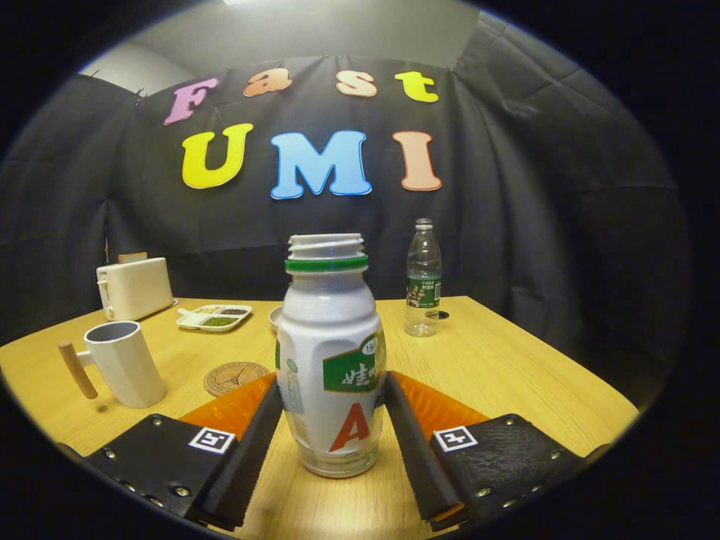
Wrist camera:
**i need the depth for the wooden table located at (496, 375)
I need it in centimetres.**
about 26 centimetres

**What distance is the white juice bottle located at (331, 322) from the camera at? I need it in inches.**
about 4 inches

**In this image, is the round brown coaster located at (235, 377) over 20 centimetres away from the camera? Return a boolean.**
true

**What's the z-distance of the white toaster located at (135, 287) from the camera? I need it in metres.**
about 0.49 metres

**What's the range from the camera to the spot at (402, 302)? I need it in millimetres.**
about 651 millimetres

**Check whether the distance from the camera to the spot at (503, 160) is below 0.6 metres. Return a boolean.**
false

